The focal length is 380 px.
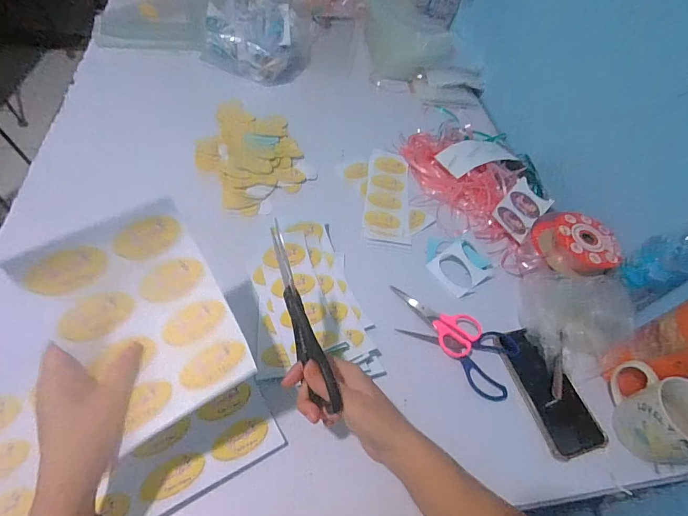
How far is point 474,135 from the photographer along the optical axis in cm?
84.6

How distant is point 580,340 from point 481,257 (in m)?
0.186

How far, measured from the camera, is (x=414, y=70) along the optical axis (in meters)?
0.988

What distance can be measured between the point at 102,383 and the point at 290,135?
56.0 cm

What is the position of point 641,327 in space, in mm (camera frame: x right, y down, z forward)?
(389, 91, 493)

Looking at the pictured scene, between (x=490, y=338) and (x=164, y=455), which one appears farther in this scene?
(x=490, y=338)

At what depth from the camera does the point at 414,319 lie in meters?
0.548

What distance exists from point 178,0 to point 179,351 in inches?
41.76

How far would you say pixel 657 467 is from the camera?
446 mm

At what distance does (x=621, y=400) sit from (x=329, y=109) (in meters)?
0.755

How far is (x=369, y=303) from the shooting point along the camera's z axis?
0.555 m

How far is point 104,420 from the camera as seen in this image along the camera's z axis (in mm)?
330

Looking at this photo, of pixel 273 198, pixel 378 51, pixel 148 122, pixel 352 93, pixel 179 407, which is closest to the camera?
pixel 179 407

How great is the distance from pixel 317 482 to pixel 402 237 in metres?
0.387

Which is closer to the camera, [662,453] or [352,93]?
[662,453]

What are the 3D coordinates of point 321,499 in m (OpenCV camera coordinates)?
(-0.024, 0.259, 0.405)

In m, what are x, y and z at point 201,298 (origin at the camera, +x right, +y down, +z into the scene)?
(-0.147, 0.042, 0.390)

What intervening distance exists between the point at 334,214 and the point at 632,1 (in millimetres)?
622

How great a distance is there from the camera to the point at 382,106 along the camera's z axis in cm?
89.8

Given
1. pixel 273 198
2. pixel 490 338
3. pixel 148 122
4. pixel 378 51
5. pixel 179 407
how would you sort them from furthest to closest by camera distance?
1. pixel 378 51
2. pixel 148 122
3. pixel 273 198
4. pixel 490 338
5. pixel 179 407

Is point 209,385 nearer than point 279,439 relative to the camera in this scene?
Yes

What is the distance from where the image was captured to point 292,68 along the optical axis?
87.4cm

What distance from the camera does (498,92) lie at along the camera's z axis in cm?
94.3
